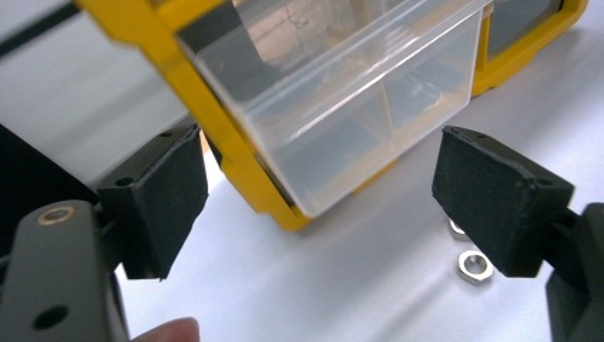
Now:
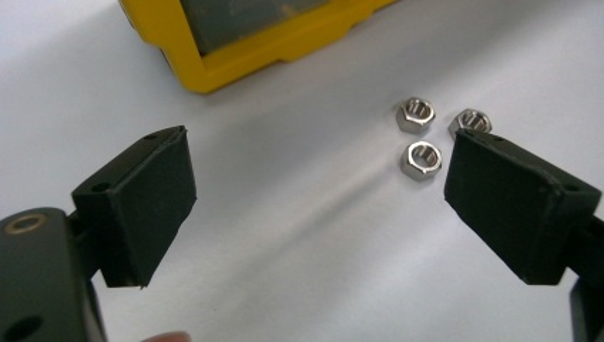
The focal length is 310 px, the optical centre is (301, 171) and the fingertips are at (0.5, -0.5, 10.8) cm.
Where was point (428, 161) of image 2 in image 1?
[481, 266]
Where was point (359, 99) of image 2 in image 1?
[414, 215]
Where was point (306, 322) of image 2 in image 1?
out of view
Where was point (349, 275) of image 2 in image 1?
out of view
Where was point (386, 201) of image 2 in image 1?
[451, 308]
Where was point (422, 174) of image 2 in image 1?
[478, 282]
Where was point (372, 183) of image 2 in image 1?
[435, 290]
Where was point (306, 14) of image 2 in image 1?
[363, 156]
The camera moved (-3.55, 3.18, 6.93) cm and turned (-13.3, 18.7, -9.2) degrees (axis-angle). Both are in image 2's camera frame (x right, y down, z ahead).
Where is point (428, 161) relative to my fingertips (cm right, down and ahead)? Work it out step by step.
Same point in image 1: (481, 266)
Lens distortion: small
Without the rotation = (481, 266) rotated by (13.3, -18.7, 9.2) degrees = (350, 201)
Shift in x = 350 − 428 = -78 px
Pixels from centre = 350 − 301 = 49 px
Depth = (focal length × move right − pixels from centre × move ahead) / shift = (310 × (-3.55) − 49 × 6.93) / (-78) = (-1100.5 − 339.57) / (-78) = -1440.07 / (-78) = 18.5 cm
Right of the camera = (x − centre x) × depth / focal length = (428 − 301) × 18.5 / 310 = 7.6 cm
Down from the camera = (y − centre y) × depth / focal length = (161 − 171) × 18.5 / 310 = -0.6 cm
From the fingertips = (right, down, depth) − fingertips = (7.6, -0.6, 18.5) − (0.5, -0.5, 10.8) = (7.1, -0.1, 7.7) cm
Is that point where the fingertips would close? no
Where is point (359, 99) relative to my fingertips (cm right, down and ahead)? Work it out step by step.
Same point in image 1: (414, 215)
Lens distortion: small
Without the rotation = (414, 215) rotated by (13.3, -18.7, 9.2) degrees = (305, 150)
Shift in x = 305 − 359 = -54 px
Pixels from centre = 305 − 301 = 4 px
Depth = (focal length × move right − pixels from centre × move ahead) / shift = (310 × (-3.55) − 4 × 6.93) / (-54) = (-1100.5 − 27.72) / (-54) = -1128.22 / (-54) = 20.9 cm
Right of the camera = (x − centre x) × depth / focal length = (359 − 301) × 20.9 / 310 = 3.9 cm
Down from the camera = (y − centre y) × depth / focal length = (99 − 171) × 20.9 / 310 = -4.9 cm
From the fingertips = (right, down, depth) − fingertips = (3.9, -4.9, 20.9) − (0.5, -0.5, 10.8) = (3.4, -4.4, 10.1) cm
Is that point where the fingertips would close? no
